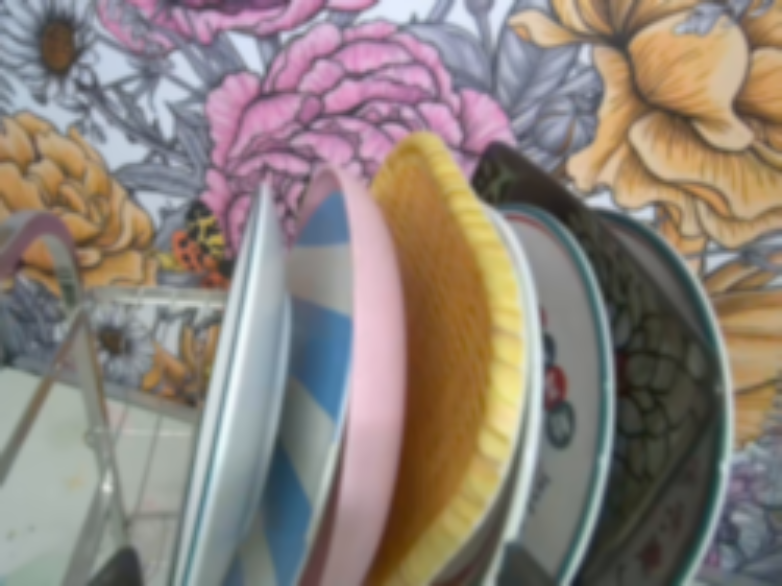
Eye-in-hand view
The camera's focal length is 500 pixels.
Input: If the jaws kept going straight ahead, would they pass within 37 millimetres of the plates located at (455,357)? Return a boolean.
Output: false
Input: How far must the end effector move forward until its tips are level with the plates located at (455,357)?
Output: approx. 91 millimetres
